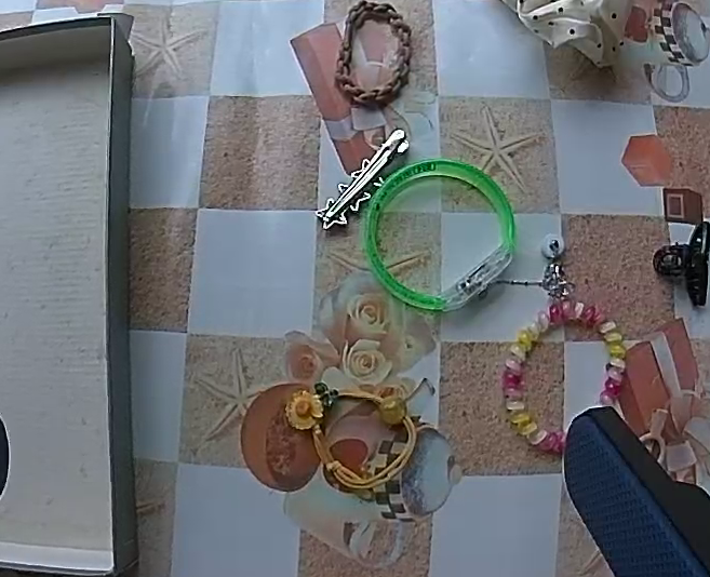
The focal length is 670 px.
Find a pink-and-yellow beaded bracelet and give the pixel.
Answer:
[565, 370]

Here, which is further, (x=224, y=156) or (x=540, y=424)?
(x=224, y=156)

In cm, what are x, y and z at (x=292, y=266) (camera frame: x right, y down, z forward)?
(-3.2, -1.1, 33.9)

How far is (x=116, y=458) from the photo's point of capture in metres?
0.294

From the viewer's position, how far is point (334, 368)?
0.329 meters

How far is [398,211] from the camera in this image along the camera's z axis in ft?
1.128

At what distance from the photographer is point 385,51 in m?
0.360

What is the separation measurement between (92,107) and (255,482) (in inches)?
8.94

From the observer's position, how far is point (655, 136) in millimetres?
348

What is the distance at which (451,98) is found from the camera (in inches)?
13.95

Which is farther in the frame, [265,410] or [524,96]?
[524,96]

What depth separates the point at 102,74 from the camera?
35.6 cm

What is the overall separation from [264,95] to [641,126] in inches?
8.51

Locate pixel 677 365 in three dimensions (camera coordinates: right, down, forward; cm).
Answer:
(17.1, 4.4, 32.5)

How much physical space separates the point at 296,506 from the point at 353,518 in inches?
1.13

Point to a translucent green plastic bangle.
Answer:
(442, 237)

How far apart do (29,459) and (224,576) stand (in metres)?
0.119

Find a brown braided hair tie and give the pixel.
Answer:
[375, 51]

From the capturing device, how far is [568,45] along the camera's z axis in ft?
1.081
